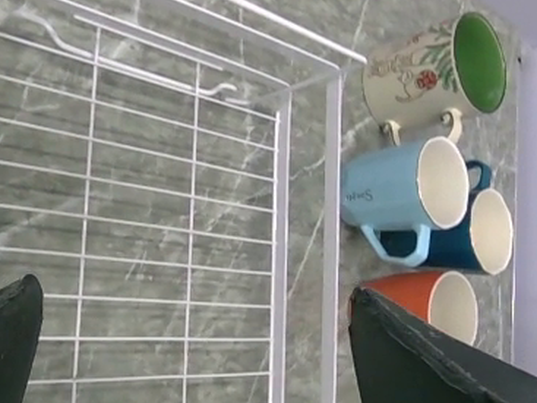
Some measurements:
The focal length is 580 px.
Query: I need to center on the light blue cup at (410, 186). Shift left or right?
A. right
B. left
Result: A.
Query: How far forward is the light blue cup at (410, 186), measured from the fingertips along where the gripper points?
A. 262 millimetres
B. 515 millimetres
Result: A.
